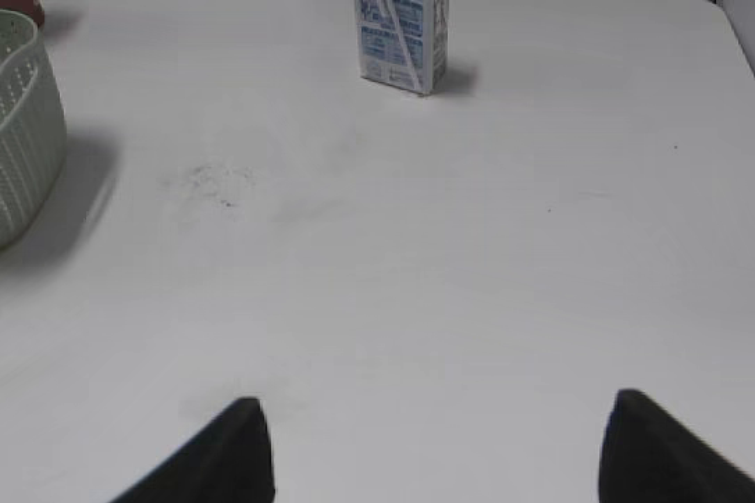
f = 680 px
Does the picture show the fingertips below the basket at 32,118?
yes
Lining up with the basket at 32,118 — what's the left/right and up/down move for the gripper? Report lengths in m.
0.245 metres left, 0.004 metres up
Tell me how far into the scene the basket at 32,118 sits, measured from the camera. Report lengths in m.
0.424 metres
